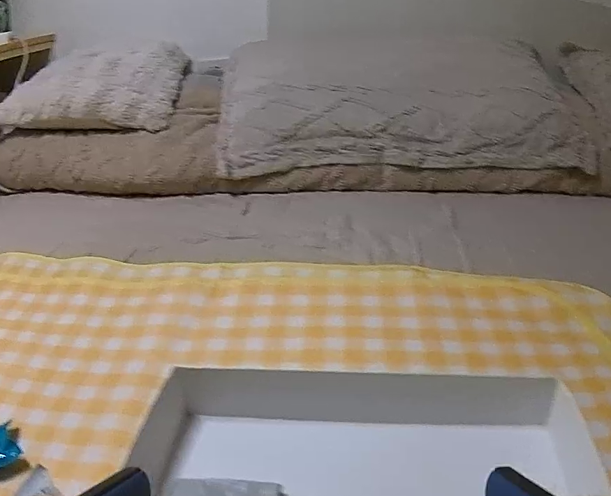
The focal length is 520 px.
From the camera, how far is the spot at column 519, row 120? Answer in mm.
902 millimetres

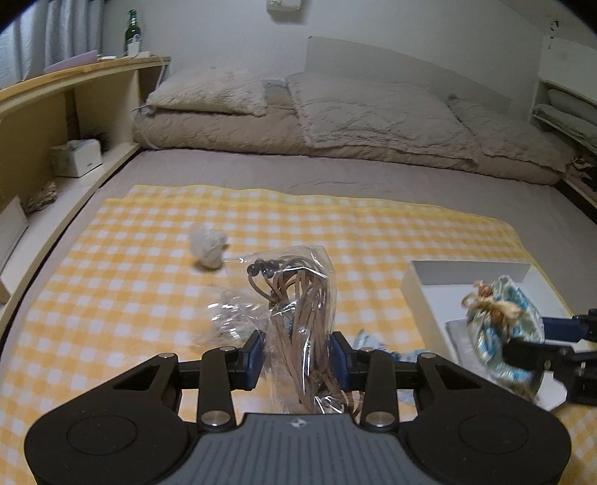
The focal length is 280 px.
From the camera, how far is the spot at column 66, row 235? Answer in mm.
393 millimetres

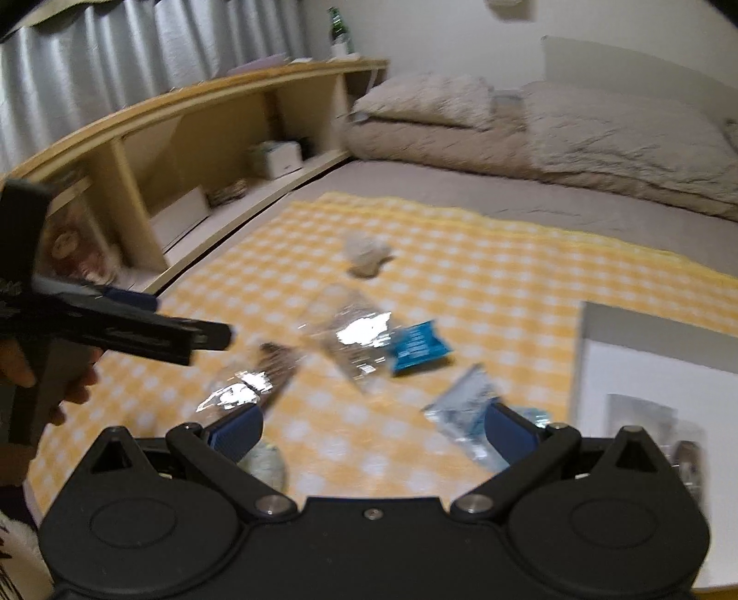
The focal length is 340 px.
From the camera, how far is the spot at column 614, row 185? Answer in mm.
646 millimetres

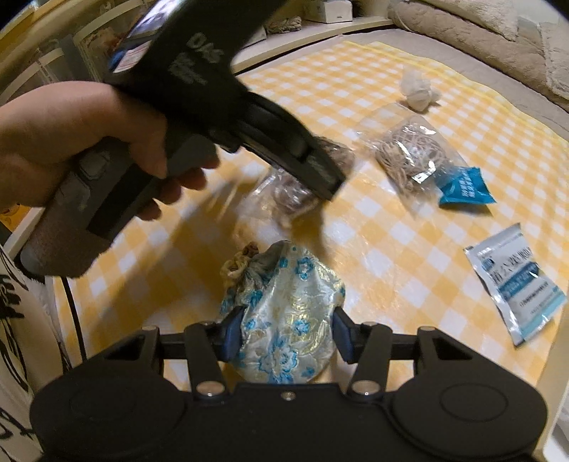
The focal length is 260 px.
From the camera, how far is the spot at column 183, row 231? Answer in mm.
233 millimetres

